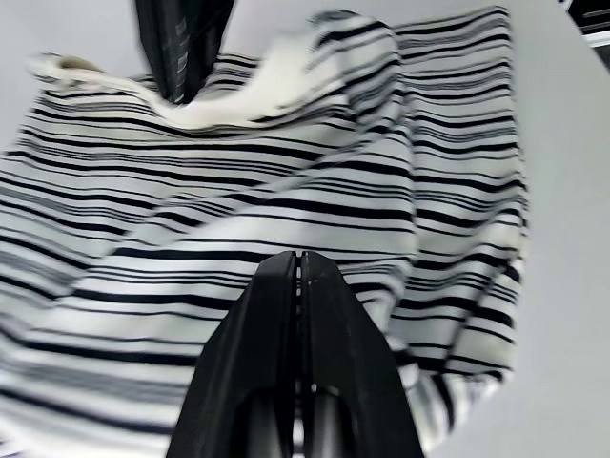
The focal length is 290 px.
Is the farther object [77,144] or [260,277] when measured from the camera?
[77,144]

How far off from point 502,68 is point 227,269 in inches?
7.46

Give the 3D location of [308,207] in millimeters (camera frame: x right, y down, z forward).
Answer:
(0, -17, 125)

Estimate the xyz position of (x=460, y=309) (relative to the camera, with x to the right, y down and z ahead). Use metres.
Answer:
(0.060, 0.025, 0.114)

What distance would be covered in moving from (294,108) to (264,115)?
0.059 ft

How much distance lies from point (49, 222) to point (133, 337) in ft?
0.345

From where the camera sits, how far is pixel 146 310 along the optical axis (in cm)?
11.7

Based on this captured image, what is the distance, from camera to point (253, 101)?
0.552ft

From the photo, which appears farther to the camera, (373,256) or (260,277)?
(373,256)

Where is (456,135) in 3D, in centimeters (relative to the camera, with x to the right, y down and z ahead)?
(7.8, -5.8, 15.3)

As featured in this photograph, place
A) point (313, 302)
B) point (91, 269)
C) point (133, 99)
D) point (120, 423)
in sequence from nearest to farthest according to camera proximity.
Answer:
1. point (313, 302)
2. point (120, 423)
3. point (91, 269)
4. point (133, 99)

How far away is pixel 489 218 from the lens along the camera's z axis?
129 millimetres

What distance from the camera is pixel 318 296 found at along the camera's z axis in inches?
2.71

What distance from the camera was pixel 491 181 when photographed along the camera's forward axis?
13.8cm

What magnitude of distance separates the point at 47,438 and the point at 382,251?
0.141m

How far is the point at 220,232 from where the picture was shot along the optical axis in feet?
0.414

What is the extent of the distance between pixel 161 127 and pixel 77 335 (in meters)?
0.131

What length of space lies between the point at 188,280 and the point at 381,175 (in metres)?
0.096

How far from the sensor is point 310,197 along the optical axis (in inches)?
4.98

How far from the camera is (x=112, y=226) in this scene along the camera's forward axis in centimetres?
15.3

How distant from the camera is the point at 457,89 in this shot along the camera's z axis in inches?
6.53

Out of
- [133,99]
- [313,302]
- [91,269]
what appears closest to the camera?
[313,302]

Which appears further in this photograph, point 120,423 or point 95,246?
point 95,246
